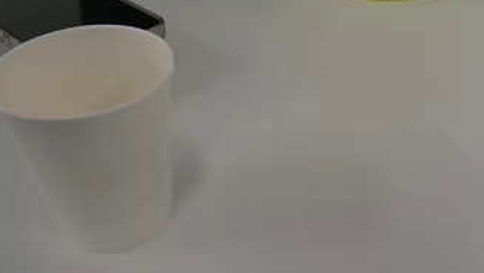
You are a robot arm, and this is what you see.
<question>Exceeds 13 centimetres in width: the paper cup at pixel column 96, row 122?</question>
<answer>No</answer>
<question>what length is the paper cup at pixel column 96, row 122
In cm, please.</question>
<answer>9.5 centimetres</answer>
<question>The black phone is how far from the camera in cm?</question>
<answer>37.3 centimetres</answer>
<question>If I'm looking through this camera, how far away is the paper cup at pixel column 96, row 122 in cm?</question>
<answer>20.7 centimetres</answer>
